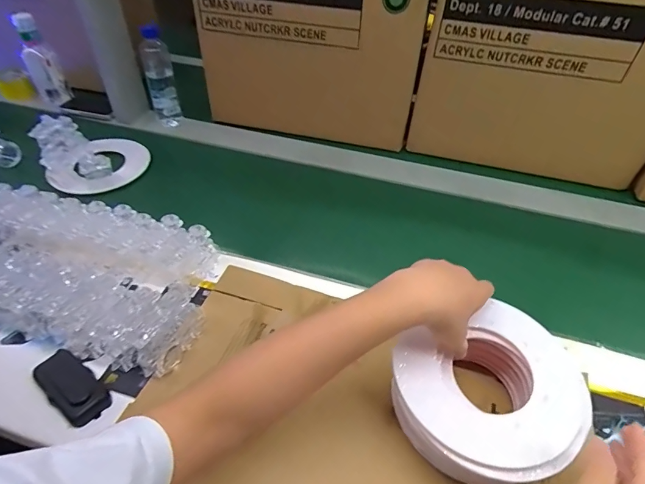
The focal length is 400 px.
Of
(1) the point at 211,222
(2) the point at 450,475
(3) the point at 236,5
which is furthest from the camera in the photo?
(1) the point at 211,222

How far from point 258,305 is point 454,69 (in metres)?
0.605

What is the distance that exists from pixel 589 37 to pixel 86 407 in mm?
944

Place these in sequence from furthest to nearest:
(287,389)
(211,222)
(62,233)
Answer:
(211,222), (62,233), (287,389)

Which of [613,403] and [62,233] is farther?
[62,233]

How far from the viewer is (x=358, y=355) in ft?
1.298

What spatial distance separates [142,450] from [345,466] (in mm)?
227

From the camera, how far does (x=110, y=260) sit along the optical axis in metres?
0.621

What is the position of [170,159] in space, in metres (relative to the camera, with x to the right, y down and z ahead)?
(-0.330, -0.179, 0.868)

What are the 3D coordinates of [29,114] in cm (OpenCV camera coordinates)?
(-78.1, -33.9, 106.8)

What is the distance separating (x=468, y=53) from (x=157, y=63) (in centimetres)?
64.9

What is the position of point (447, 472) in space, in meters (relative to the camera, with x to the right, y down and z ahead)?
(0.137, 0.254, 0.440)

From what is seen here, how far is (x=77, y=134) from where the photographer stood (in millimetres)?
858

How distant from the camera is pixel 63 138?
82.6 centimetres

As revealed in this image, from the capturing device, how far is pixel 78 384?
494mm

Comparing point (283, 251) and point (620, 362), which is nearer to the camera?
point (620, 362)

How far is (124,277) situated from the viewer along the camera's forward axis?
62.4cm

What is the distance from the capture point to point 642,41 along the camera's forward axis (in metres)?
0.670

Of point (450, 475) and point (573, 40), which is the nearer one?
point (450, 475)

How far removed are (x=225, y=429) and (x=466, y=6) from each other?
762 mm

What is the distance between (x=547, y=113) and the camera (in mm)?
820

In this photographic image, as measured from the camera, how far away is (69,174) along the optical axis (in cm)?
79.1

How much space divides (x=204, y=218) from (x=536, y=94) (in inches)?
30.94
